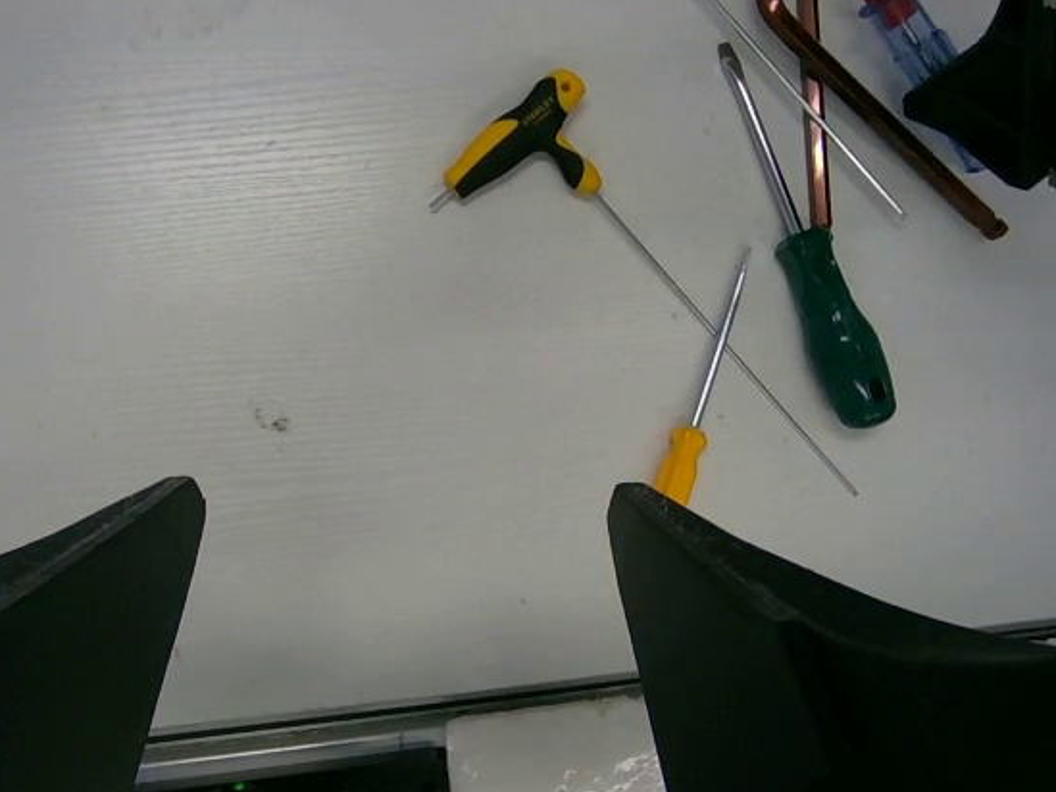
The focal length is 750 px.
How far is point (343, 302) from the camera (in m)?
0.35
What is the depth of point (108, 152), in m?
0.34
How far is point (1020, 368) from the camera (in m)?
0.38
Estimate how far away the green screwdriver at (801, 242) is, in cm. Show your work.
Physical span ≈ 19.5 cm
Endpoints: (722, 45), (875, 426)
Span in the image = √((875 - 722)² + (426 - 45)²) = 411 px
Depth = focal length · physical span / span in the image = 750 · 19.5 / 411 = 35.6 cm
